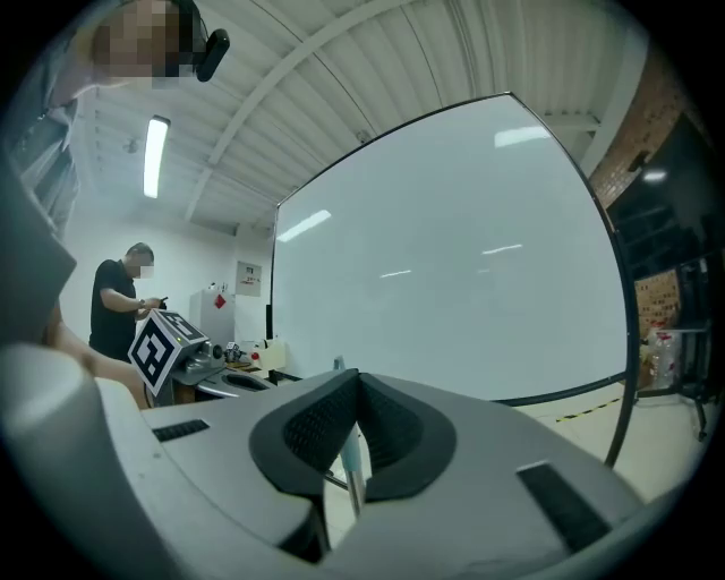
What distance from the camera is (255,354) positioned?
601 millimetres

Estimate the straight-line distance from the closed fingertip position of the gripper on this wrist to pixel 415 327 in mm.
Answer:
333

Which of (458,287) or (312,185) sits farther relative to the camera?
(312,185)

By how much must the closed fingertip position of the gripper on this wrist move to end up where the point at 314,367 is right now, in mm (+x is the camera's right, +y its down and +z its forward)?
(-146, 230, 459)

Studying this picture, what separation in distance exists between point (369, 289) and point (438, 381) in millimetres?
297

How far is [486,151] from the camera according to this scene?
330mm

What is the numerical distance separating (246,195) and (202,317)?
5.990ft

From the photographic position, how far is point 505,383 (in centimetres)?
27.0

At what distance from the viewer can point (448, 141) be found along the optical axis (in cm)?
39.2

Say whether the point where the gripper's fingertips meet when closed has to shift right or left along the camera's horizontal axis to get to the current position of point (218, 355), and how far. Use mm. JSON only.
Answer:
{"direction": "left", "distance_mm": 171}

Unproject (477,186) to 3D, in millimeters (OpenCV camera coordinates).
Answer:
(306, -260, 347)

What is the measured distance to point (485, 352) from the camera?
307 millimetres

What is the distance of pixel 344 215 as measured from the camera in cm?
57.0

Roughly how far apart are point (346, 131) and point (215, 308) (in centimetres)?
265.9

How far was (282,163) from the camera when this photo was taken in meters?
1.707

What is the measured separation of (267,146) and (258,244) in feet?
6.391

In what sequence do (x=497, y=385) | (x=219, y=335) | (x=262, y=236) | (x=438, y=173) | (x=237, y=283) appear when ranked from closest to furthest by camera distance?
(x=497, y=385), (x=438, y=173), (x=219, y=335), (x=237, y=283), (x=262, y=236)

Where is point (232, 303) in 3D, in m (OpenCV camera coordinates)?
(-1.798, 0.219, 2.146)

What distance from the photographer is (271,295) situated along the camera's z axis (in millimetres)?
778

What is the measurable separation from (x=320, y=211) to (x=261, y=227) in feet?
9.975

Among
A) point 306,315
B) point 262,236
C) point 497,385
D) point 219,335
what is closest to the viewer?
point 497,385

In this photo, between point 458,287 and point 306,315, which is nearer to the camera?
point 458,287

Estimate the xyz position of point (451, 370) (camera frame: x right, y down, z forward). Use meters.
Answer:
(0.215, 0.190, 0.341)

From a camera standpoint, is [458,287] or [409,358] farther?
[409,358]

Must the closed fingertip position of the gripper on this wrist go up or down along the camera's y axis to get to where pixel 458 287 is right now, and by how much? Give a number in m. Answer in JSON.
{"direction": "up", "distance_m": 0.055}

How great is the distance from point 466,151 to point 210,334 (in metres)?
2.799

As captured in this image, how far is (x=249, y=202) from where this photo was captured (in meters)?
2.259
